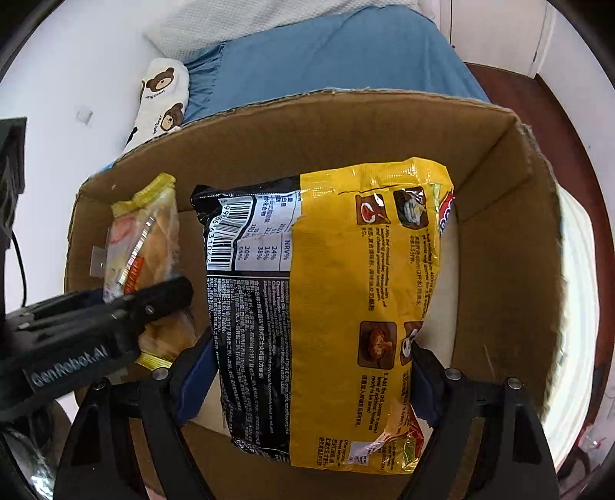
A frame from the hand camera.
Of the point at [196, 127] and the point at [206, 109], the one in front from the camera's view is the point at [196, 127].
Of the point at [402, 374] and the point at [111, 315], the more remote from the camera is the point at [111, 315].
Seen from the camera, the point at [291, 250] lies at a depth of 0.085 m.
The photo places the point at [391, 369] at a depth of 0.076 m.
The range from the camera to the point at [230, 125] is 0.085 m.
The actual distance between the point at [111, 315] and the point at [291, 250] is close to 0.107 m.
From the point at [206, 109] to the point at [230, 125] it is 0.974 m.
